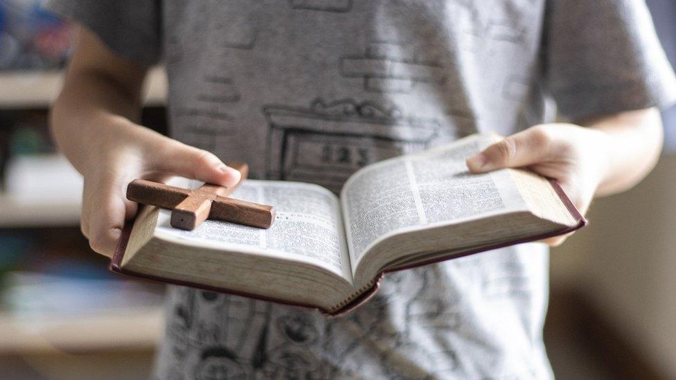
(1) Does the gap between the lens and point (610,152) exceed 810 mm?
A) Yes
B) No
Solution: B) No
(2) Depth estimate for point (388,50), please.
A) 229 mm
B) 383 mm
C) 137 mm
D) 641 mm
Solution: D) 641 mm
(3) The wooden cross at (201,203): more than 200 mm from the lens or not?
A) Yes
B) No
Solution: A) Yes
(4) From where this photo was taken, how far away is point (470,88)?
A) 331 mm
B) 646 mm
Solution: B) 646 mm
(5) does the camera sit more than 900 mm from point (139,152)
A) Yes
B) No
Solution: B) No
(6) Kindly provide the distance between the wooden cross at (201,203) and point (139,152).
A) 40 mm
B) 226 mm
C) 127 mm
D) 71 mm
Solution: D) 71 mm
